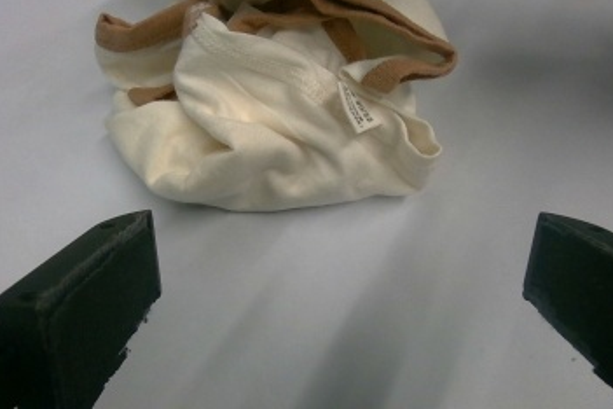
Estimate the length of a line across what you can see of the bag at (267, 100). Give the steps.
True span ≈ 12.5 cm
Endpoints: (116, 100), (413, 100)
Span in pixels = 413 - 116 = 297 px
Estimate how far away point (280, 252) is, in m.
0.150
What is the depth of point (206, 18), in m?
0.128
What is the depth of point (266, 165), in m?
0.139
